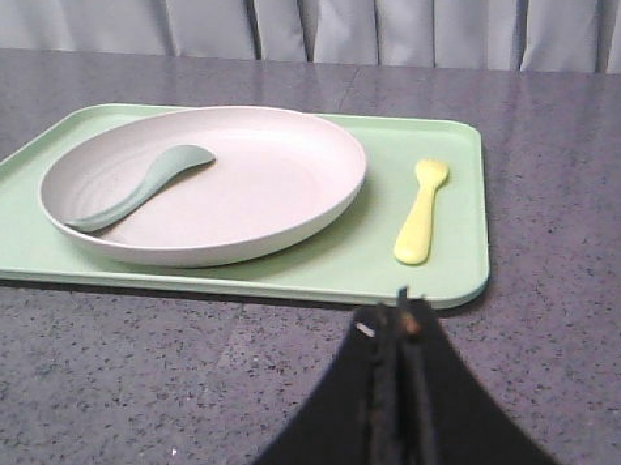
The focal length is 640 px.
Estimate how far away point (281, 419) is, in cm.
29.7
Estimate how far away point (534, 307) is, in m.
0.37
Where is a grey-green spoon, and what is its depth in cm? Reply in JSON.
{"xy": [178, 160], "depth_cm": 49.7}
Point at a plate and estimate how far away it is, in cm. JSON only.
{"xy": [285, 174], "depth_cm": 51.4}
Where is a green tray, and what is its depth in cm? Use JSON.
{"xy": [347, 264], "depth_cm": 40.5}
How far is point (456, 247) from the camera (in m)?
0.42
